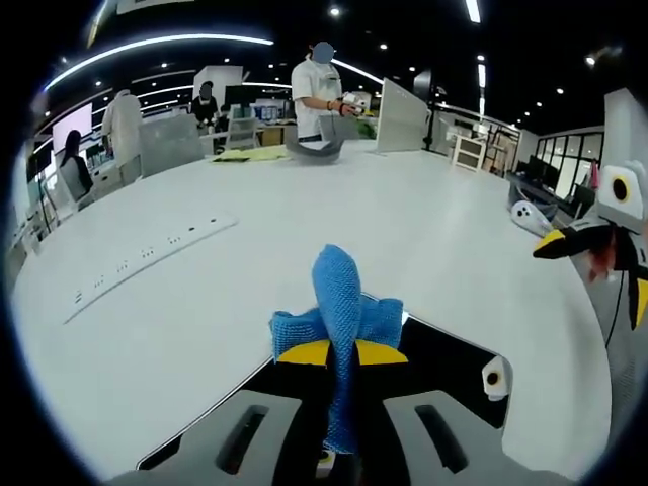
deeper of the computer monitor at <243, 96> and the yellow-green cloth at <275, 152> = computer monitor
